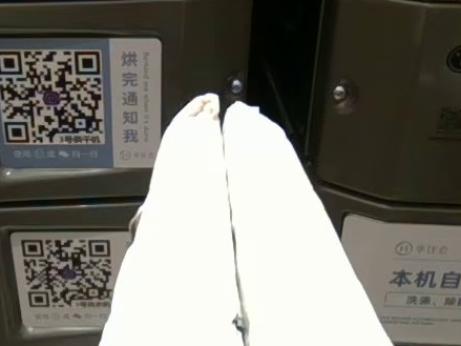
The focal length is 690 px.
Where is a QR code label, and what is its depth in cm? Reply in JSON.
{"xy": [66, 261], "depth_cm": 47.7}
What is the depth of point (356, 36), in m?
0.407
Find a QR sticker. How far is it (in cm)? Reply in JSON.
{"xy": [47, 80], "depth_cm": 40.8}
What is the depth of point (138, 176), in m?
0.443
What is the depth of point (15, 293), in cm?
49.0
